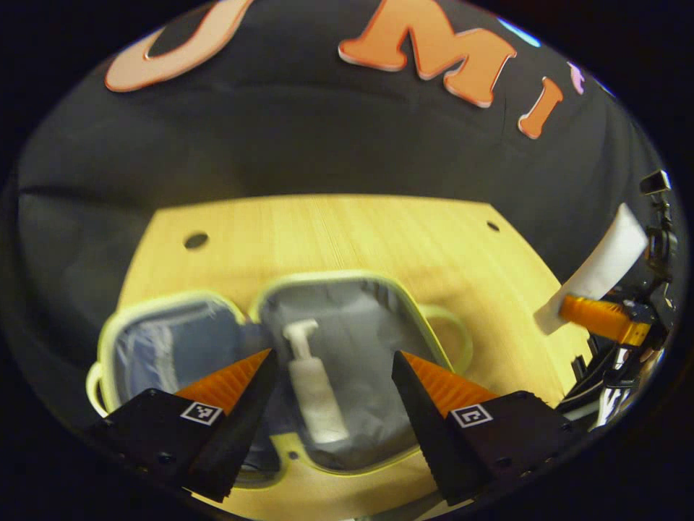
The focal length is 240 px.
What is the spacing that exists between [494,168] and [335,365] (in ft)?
2.391

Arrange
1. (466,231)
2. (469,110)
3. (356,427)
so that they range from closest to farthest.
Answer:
1. (356,427)
2. (469,110)
3. (466,231)

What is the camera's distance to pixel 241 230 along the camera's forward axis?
462mm

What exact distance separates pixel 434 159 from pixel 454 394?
0.565m

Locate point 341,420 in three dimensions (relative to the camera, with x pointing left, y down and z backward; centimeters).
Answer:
(0.4, 23.1, -22.8)

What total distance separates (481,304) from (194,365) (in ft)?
1.717

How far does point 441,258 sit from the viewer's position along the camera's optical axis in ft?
1.678

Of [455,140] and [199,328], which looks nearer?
[199,328]

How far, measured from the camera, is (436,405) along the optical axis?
0.080 m

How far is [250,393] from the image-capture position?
8.8 centimetres

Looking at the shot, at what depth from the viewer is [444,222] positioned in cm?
61.3

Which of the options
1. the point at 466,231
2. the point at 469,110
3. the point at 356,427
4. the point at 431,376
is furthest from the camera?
the point at 466,231

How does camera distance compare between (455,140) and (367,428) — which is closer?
(367,428)

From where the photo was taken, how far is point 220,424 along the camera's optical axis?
56 mm

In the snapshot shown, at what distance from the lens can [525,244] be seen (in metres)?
0.597

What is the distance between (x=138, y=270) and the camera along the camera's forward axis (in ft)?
1.081

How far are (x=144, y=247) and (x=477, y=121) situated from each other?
83.5cm

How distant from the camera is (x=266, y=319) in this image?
0.304 metres

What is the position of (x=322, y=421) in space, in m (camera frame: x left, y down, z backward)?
(0.027, 0.224, -0.218)

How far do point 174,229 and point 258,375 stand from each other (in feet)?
1.611

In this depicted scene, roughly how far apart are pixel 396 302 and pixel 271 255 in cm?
25.6

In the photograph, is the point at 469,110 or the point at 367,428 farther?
the point at 469,110

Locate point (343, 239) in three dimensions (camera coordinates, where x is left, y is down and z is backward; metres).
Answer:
(0.009, -0.051, -0.506)
